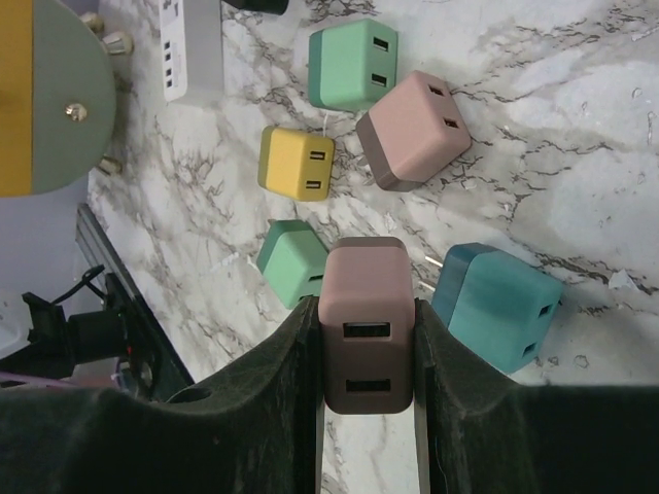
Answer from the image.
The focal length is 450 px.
If you widened the canvas to add room next to the yellow plug located at (298, 151) on the side away from the white power strip located at (192, 46), which edge would you extend, left or right?
right

If paper is unrolled rightward across the image from beyond both, which of the yellow plug located at (298, 151) or the white power strip located at (192, 46) vanishes under it first?
the white power strip

